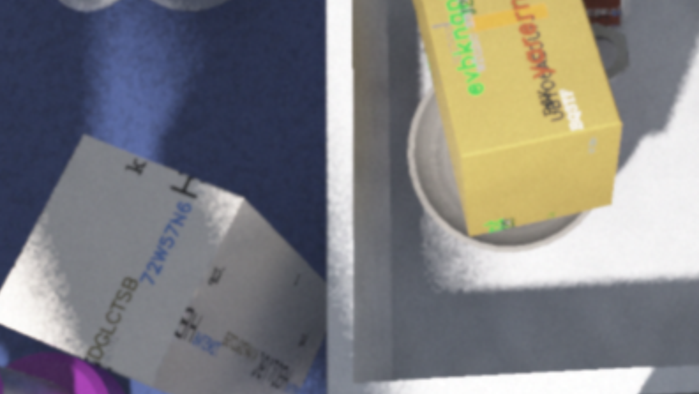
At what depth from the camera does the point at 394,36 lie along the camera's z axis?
70.1 centimetres

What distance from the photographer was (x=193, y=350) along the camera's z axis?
0.493 m

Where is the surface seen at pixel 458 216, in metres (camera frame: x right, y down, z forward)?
(0.052, 0.009, 0.607)

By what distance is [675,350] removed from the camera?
2.064 ft

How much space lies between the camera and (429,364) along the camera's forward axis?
650mm

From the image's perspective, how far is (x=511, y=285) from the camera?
0.653m

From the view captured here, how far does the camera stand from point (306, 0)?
720 millimetres

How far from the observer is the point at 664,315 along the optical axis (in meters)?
0.635

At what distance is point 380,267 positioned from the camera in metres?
0.628

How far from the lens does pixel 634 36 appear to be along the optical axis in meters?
0.677

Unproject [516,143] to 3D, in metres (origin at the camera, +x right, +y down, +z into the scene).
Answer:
(0.064, -0.020, 0.489)
